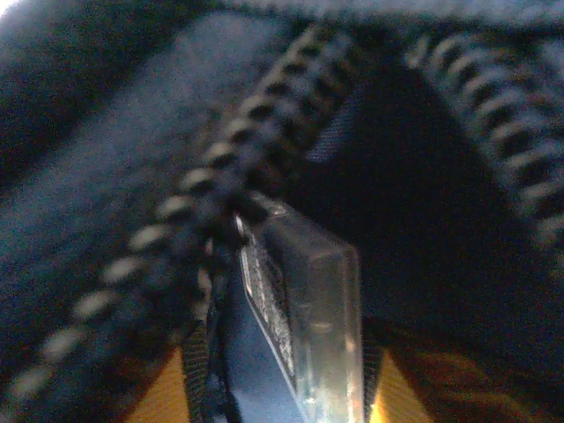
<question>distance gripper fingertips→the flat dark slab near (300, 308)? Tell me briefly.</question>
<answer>The flat dark slab near (300, 308) is located 0.4 inches from the end effector's fingertips.</answer>
